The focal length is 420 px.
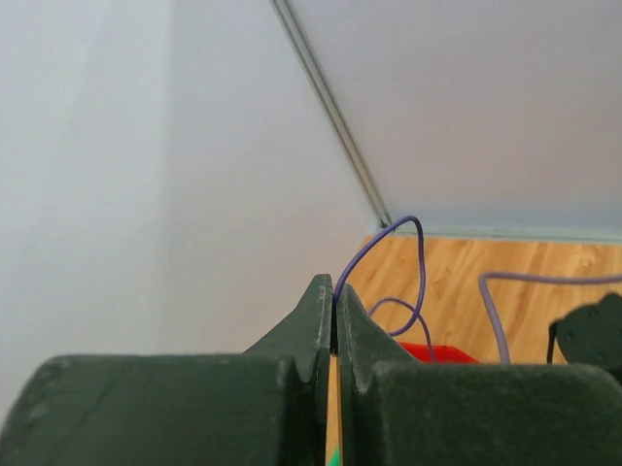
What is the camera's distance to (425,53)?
80.3cm

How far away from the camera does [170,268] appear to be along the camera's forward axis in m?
0.741

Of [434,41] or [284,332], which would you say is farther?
[434,41]

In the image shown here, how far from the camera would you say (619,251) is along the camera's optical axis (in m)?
0.740

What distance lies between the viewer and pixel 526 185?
875 mm

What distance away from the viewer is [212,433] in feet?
0.103

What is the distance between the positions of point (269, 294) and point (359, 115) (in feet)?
1.529

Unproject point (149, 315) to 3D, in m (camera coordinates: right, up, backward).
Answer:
(-0.270, -0.137, -0.716)

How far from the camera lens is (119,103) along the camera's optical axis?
66.9 centimetres

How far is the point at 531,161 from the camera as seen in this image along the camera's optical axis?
83.2cm

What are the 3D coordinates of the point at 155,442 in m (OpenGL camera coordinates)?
(-0.011, -0.015, -0.031)

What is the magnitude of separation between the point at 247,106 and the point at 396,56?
315 mm

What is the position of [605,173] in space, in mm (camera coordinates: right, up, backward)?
(565, 115, -764)

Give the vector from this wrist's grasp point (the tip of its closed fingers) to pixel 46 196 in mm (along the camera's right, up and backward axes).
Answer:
(-376, 71, -454)

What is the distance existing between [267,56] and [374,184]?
425 mm

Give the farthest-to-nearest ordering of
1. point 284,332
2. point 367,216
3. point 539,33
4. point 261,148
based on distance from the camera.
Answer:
point 367,216 > point 261,148 > point 539,33 > point 284,332

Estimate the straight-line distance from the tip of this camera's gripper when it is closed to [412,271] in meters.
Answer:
0.849

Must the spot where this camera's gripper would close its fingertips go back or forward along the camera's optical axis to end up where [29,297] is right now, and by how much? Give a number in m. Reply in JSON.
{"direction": "forward", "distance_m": 0.445}

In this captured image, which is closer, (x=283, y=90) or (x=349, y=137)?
(x=283, y=90)

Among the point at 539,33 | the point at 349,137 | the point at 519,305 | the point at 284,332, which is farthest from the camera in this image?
the point at 349,137

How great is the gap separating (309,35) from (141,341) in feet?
2.296

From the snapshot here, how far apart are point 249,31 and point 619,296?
78.5 centimetres

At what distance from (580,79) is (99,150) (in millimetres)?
790

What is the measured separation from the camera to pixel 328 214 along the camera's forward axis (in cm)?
103.2

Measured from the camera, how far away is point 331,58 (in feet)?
3.030

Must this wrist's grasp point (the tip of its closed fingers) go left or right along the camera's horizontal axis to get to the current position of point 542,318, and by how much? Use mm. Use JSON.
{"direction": "right", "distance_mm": 402}

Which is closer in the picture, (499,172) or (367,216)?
(499,172)
